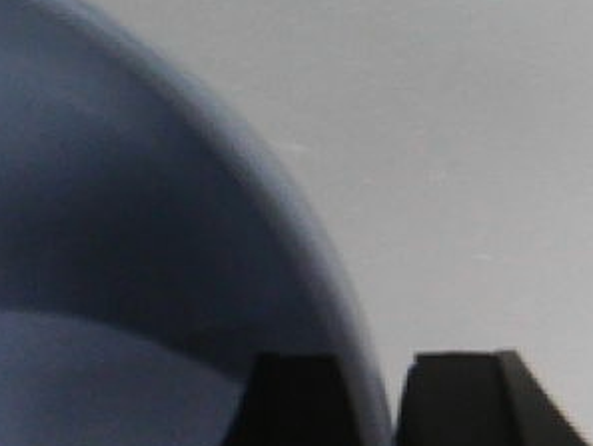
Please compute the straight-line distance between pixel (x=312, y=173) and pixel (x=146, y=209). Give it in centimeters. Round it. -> Around 11 cm.
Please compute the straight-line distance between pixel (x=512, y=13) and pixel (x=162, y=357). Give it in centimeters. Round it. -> Around 14 cm.
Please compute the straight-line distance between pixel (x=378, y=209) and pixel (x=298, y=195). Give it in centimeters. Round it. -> Around 2 cm.
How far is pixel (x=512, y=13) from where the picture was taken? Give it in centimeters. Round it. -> Around 26 cm.
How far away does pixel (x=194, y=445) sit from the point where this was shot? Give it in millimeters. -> Around 168 mm.
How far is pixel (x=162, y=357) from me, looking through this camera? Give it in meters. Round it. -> Around 0.17 m.
